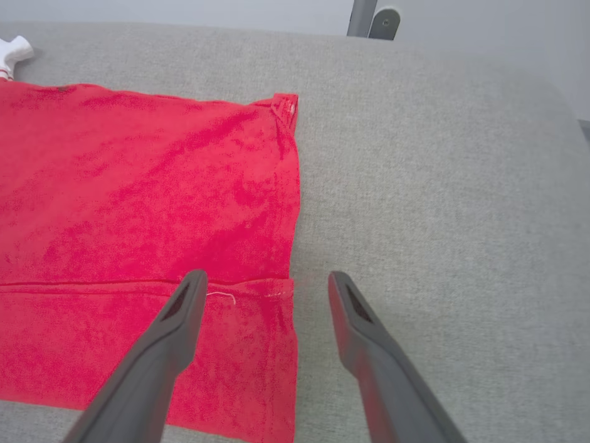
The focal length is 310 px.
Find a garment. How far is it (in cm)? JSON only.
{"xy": [56, 193], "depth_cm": 23.1}
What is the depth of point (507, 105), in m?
0.285
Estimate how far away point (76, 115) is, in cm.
25.9
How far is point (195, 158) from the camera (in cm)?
24.4
